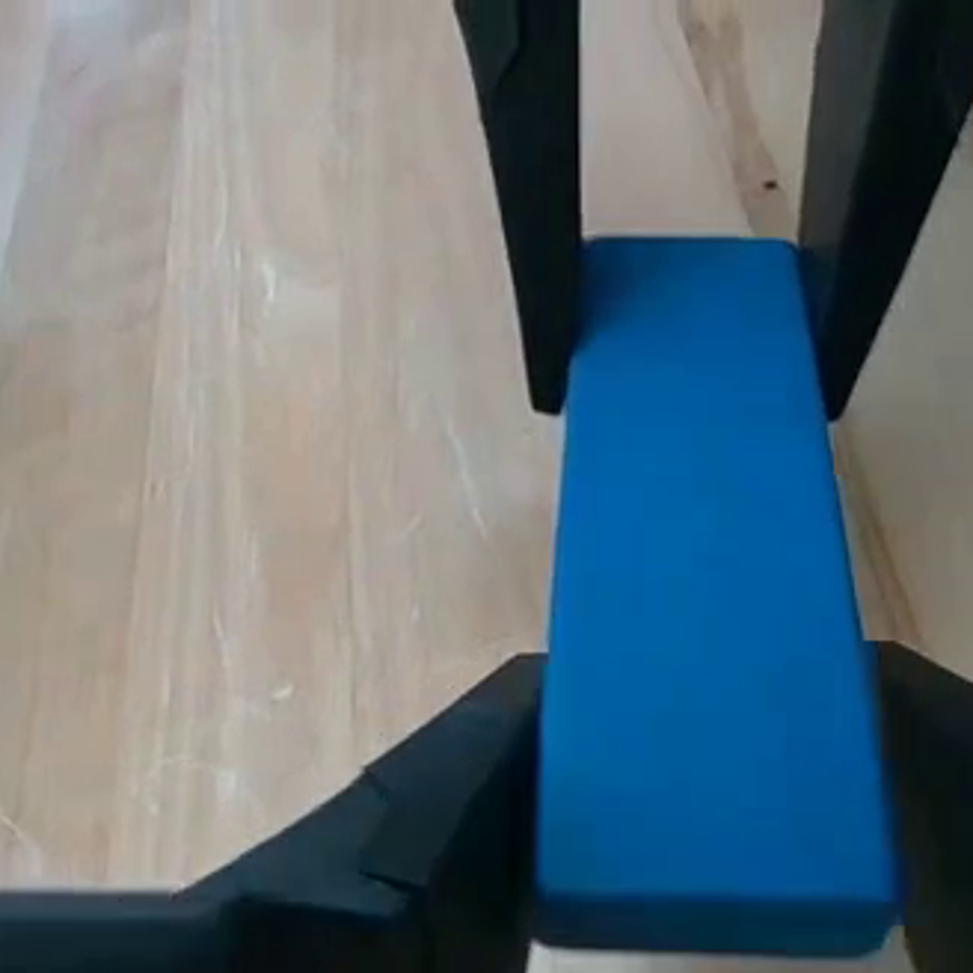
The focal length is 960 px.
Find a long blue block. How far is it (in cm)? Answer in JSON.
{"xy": [710, 784], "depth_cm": 8.0}
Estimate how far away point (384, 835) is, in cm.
6.6
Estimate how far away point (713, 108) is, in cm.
22.7
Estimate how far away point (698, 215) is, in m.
0.21
